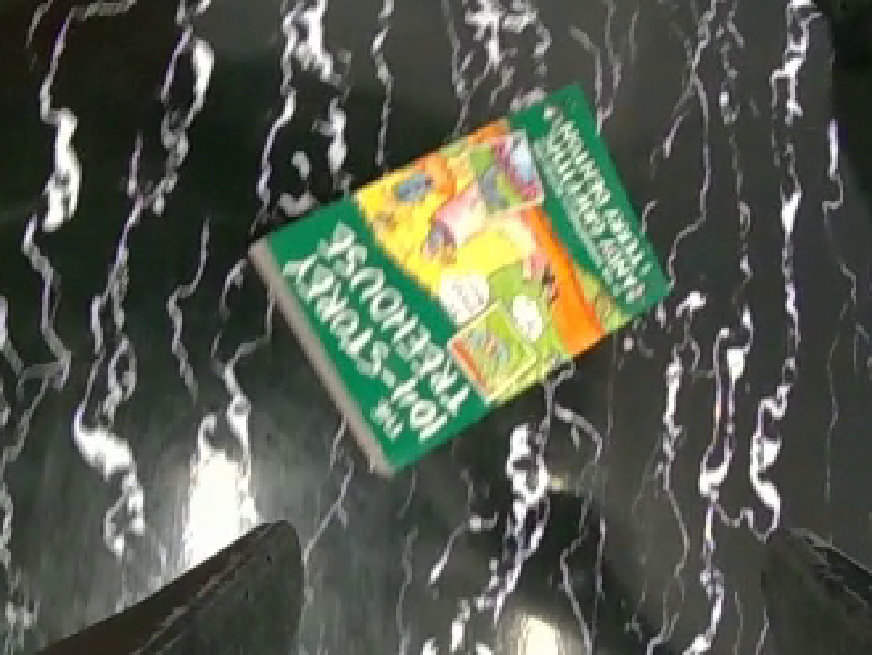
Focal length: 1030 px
lateral correction for the green book near 479,268 (cm): left 4.0
forward distance from the jaw tips along the approach axis to the green book near 479,268 (cm): 32.3
